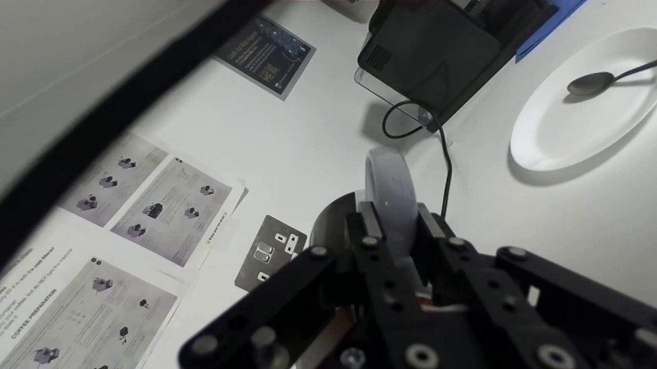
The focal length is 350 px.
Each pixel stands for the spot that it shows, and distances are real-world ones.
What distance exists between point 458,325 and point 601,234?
325mm

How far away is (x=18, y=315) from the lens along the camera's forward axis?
39.3 centimetres

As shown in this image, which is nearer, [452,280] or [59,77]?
[452,280]

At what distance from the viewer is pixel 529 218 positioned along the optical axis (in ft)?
1.339

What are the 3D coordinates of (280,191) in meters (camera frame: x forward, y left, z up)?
(0.672, 0.082, -0.014)

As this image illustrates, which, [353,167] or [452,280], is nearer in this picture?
[452,280]

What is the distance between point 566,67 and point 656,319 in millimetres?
481

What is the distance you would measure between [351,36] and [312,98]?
0.434 m

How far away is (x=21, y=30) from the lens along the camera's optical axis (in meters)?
0.470

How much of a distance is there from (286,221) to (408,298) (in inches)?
21.96

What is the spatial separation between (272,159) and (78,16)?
38.9 centimetres

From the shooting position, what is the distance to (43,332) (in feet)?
1.294

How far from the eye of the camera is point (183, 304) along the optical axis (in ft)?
1.569

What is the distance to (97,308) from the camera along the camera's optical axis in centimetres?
43.0

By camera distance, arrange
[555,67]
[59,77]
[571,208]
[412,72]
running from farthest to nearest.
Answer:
[412,72] > [59,77] > [555,67] > [571,208]

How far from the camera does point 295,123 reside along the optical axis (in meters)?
0.809

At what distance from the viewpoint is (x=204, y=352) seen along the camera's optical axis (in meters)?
0.080

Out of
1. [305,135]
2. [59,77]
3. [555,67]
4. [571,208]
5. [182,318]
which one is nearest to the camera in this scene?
[571,208]

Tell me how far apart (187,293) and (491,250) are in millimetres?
406

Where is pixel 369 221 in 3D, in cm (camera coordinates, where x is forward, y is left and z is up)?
(14.5, -1.9, -1.5)

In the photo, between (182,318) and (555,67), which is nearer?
(182,318)

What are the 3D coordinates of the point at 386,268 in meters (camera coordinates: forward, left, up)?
(0.105, -0.019, -0.025)

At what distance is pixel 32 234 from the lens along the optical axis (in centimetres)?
44.3
